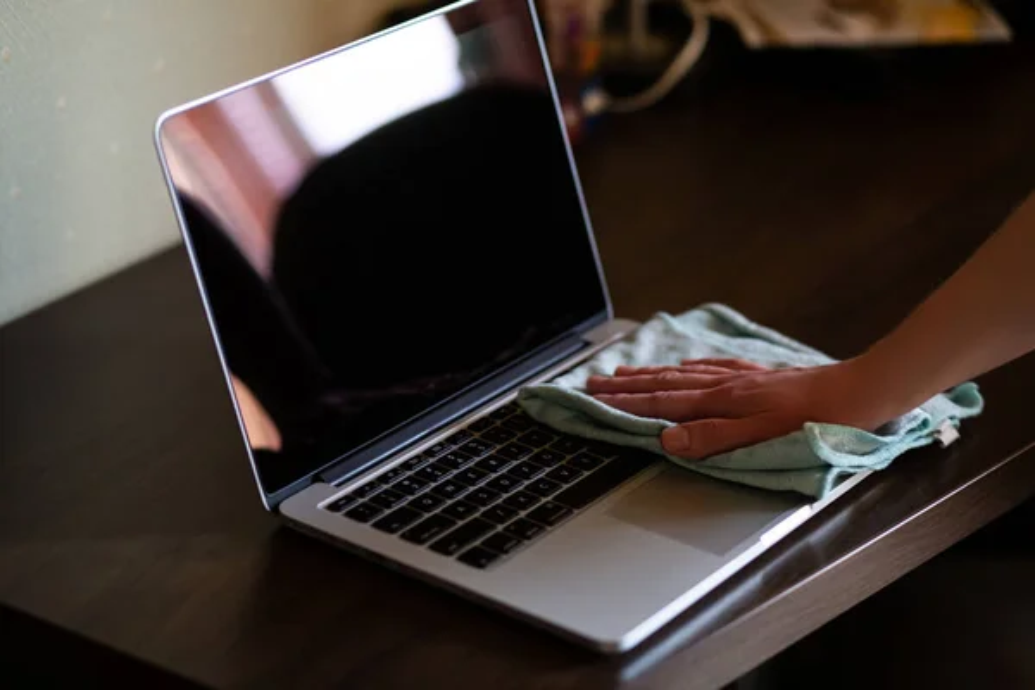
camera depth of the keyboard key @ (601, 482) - 110.9 cm
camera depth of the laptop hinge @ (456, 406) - 118.8 cm
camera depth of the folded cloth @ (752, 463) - 109.2 cm
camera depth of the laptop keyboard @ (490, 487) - 110.3 cm
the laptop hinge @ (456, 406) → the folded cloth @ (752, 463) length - 18.6 cm
